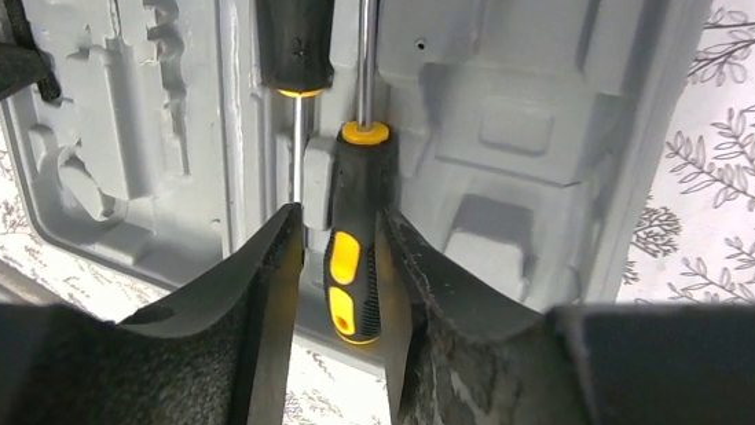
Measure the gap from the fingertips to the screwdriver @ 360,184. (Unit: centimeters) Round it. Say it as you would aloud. two centimetres
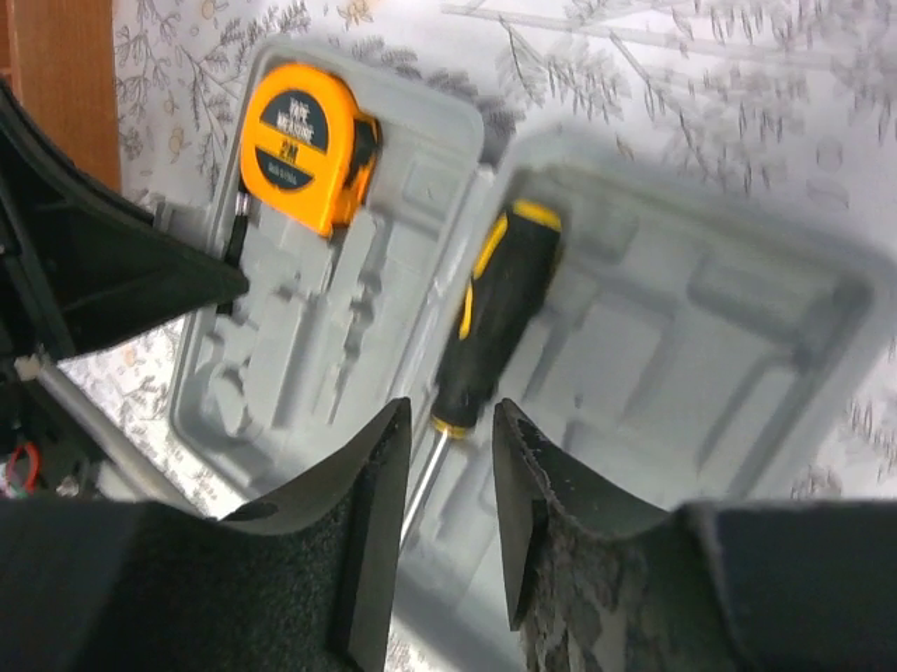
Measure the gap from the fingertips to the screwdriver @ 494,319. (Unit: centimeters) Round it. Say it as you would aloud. five centimetres
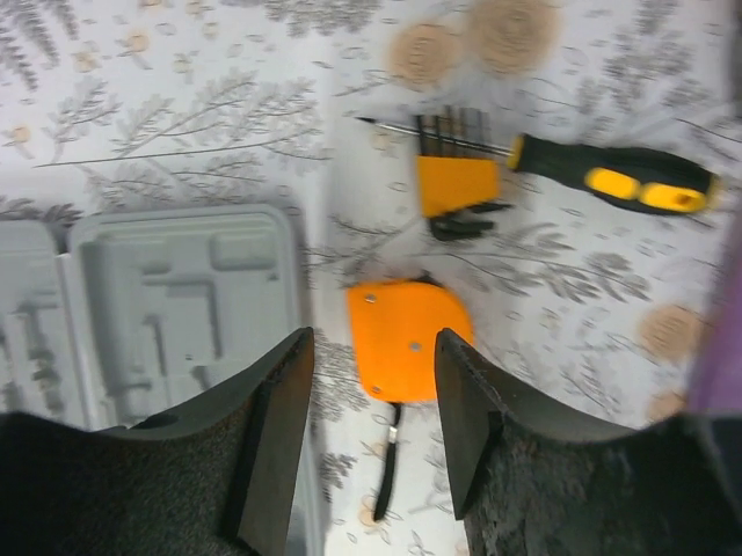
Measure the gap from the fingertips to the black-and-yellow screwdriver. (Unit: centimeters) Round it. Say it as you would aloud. twelve centimetres
